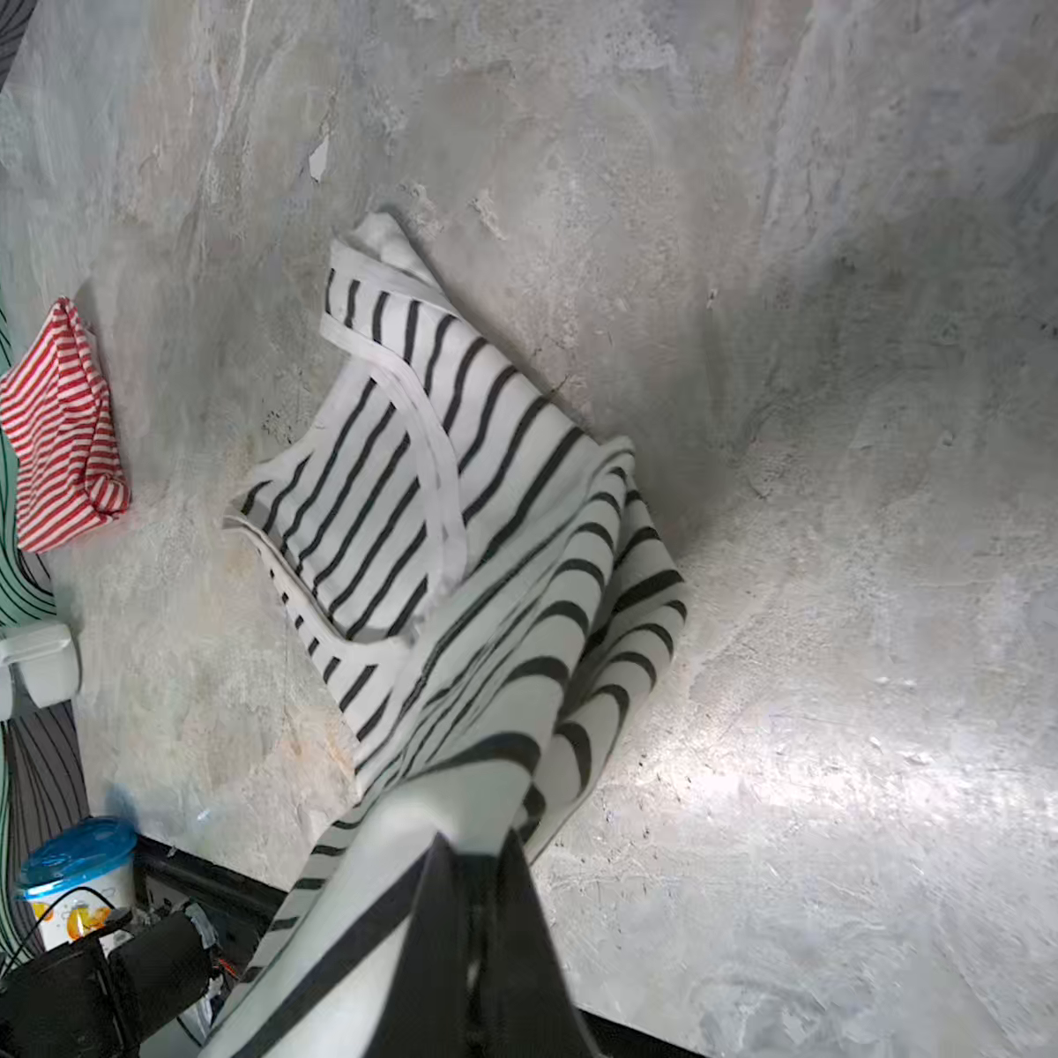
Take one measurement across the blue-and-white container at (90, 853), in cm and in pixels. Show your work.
True size ≈ 8.2 cm
Opposite edges: (61, 834), (106, 920)
Size in pixels = √((106 - 61)² + (920 - 834)²) = 97 px
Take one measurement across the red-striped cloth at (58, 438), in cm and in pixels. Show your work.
True size ≈ 17.4 cm
Opposite edges: (38, 336), (77, 535)
Size in pixels = √((77 - 38)² + (535 - 336)²) = 203 px
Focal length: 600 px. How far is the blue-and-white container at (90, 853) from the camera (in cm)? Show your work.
Depth = focal length × true size / size in pixels = 600 × 8.2 / 97 = 50.7 cm
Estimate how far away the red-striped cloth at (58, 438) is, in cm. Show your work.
Depth = focal length × true size / size in pixels = 600 × 17.4 / 203 = 51.4 cm
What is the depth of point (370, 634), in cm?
30.8
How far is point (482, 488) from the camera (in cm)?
25.4
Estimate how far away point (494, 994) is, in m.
0.06
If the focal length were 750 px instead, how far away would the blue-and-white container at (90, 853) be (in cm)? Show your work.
Depth = focal length × true size / size in pixels = 750 × 8.2 / 97 = 63.4 cm
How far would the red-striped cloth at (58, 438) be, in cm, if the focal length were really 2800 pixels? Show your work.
Depth = focal length × true size / size in pixels = 2800 × 17.4 / 203 = 240.0 cm
